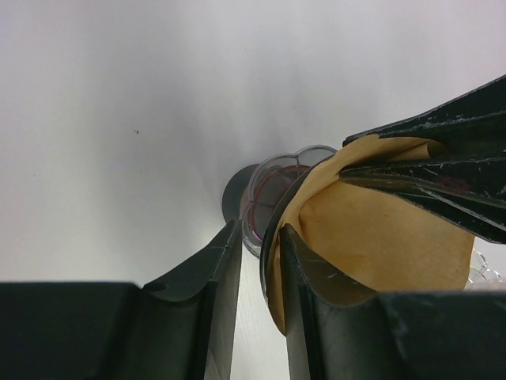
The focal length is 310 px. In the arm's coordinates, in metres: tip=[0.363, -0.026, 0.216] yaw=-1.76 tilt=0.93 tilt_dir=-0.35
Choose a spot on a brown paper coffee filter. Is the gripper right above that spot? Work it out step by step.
Brown paper coffee filter: pixel (387, 243)
Spot straight below the gripper: (259, 230)
Offset right in the picture ~ 0.071 m
Offset up in the picture ~ -0.010 m
Picture right, in the arm's axes = (cos(yaw), sin(yaw)) = (cos(-1.76), sin(-1.76)) = (-0.188, -0.982)
Picture up, in the arm's axes = (-sin(yaw), cos(yaw)) = (0.982, -0.188)
Move = offset right * picture right + offset up * picture up = 0.071 * (-0.188, -0.982) + (-0.010) * (0.982, -0.188) = (-0.023, -0.068) m
New position = tip + move = (0.363, -0.026) + (-0.023, -0.068) = (0.340, -0.094) m
Distance to move = sqrt((-0.023)**2 + (-0.068)**2) = 0.072 m
Lined up (within 0.02 m)? 0.072 >= 0.02, so no
